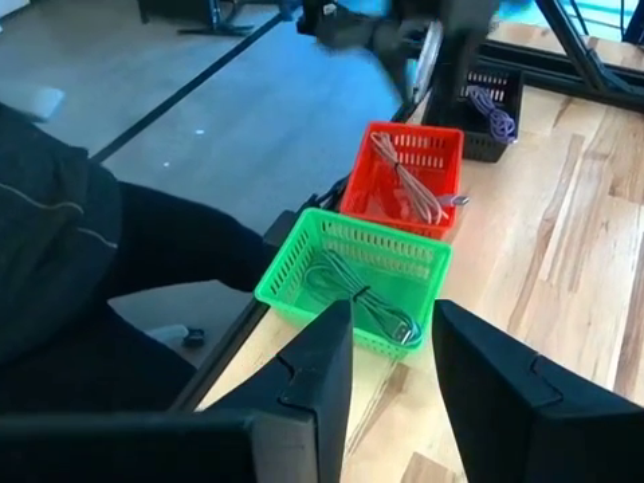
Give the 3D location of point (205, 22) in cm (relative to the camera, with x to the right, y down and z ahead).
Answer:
(-67.8, -129.6, 262.0)

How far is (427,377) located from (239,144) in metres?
1.702

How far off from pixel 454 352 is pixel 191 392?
0.369 metres

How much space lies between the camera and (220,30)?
2611 millimetres

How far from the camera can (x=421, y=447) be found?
35.1 centimetres

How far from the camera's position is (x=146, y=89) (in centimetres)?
228.9

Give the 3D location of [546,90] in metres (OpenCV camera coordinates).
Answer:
(0.335, -0.225, 0.620)

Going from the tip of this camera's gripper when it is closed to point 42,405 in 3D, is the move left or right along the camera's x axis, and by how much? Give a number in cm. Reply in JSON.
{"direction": "left", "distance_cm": 31.4}

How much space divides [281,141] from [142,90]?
89.3 centimetres

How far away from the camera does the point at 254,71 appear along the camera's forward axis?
229.0cm

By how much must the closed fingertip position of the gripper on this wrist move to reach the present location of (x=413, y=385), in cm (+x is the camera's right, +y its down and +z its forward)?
(6.3, 11.0, 27.5)

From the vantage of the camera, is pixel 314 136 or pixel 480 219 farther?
pixel 314 136

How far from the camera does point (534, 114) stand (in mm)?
591

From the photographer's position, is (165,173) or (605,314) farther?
(165,173)

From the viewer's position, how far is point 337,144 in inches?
73.07

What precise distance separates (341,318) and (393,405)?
0.314m

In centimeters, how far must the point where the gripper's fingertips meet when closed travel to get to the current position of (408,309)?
32.8

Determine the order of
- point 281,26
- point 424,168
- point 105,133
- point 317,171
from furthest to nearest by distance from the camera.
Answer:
point 281,26, point 105,133, point 317,171, point 424,168

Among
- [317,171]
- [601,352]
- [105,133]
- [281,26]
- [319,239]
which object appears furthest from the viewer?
[281,26]

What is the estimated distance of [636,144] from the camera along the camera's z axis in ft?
1.748

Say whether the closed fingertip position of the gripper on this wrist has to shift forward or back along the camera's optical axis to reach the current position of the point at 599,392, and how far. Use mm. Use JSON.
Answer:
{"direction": "back", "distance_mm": 49}

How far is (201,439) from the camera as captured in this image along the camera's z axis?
0.118 ft

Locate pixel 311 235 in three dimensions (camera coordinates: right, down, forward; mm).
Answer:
(-9, -6, 456)

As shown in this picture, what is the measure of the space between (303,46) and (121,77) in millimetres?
984

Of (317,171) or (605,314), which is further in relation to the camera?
(317,171)

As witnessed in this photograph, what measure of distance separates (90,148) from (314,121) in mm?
1015

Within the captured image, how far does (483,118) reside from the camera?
1.898ft
